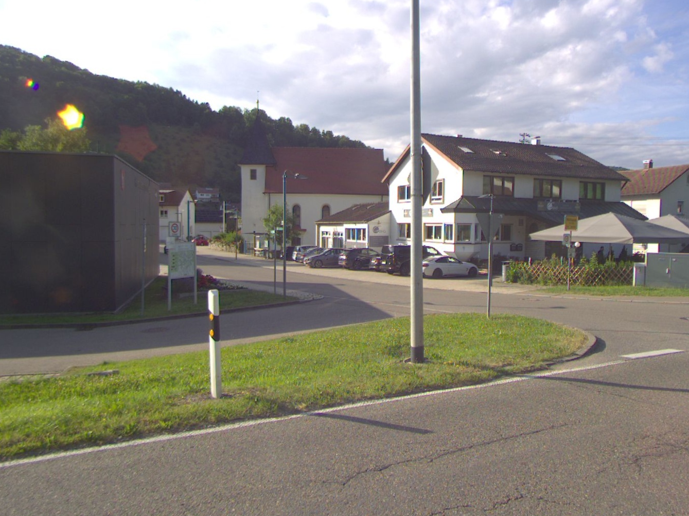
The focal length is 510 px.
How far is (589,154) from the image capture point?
44.6 m

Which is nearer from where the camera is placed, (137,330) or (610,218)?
(137,330)

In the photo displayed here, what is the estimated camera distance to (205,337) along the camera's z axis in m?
12.7

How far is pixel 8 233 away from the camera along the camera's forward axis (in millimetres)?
17885

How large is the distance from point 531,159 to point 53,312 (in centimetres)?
3427

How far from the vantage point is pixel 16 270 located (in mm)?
18036

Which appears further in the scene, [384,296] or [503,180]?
[503,180]

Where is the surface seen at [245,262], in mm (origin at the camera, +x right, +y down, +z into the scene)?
(-8208, 393, 41818)

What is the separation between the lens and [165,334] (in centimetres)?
1367

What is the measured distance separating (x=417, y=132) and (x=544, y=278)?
21963 mm

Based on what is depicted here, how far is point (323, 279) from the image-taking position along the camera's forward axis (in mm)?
27699

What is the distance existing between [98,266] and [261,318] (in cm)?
758

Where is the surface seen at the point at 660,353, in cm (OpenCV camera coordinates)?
(468, 136, 762)

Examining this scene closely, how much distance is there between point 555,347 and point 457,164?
2815 cm

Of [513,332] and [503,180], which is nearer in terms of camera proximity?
[513,332]

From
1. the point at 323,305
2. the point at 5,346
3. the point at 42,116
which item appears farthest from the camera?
the point at 42,116

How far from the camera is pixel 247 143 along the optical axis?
227 feet

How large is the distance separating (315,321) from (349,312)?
4.72ft

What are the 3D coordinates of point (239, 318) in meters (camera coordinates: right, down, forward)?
(-3.26, 1.79, 15.62)

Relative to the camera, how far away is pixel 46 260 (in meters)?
18.3

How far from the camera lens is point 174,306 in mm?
17733

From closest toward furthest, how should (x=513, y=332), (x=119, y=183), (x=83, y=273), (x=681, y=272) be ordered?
(x=513, y=332)
(x=83, y=273)
(x=119, y=183)
(x=681, y=272)

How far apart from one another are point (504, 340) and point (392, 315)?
447 cm
